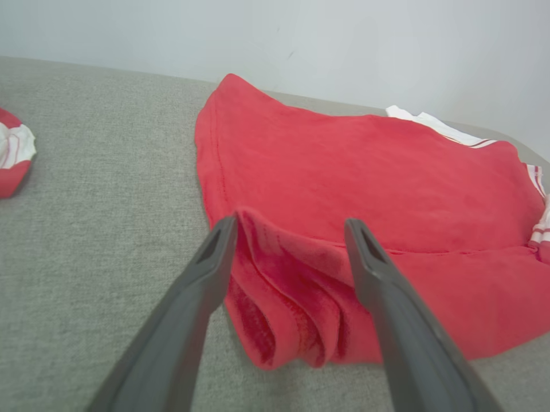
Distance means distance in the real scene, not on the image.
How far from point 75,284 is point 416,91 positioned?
2.328ft

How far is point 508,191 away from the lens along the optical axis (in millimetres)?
297

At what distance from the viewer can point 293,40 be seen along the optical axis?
1.589 feet

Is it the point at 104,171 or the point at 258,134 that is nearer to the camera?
the point at 104,171

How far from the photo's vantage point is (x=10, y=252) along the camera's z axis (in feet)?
0.40

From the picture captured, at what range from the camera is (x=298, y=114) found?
28.7 cm

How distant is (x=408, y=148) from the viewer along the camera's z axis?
0.988 ft

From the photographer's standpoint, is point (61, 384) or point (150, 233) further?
point (150, 233)

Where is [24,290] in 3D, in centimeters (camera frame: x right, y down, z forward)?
(-10.7, 3.6, 11.4)

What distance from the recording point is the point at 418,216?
221 millimetres

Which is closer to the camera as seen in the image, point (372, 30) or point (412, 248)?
point (412, 248)

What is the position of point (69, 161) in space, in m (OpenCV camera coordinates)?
(-0.126, -0.028, 0.168)

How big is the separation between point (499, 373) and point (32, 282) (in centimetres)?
25.7

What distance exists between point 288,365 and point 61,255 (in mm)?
119

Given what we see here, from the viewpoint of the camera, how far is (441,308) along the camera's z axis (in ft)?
0.53

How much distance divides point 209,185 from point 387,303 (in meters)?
0.14

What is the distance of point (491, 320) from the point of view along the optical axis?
16.6 centimetres

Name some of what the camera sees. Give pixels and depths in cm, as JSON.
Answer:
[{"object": "folded hem", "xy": [280, 297], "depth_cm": 13.5}]
